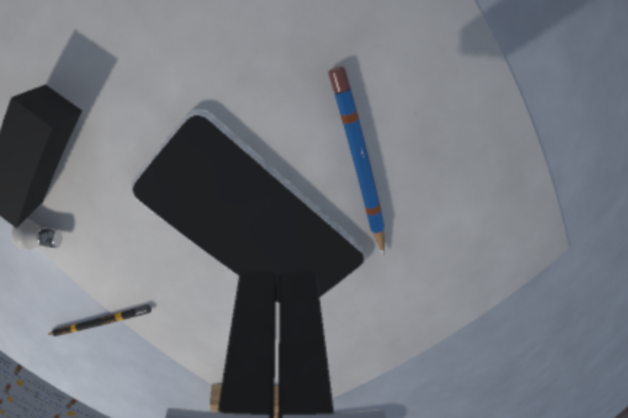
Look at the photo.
1. how far do I still have to push forward to be even with the bulb seen at <35, 236>
7.9 cm.
2. Right or left: which way to slide the gripper toward the phone seen at <241, 206>?
Left.
3. How far away from the viewer does the pencil seen at <359, 152> sit?
20.5 cm.
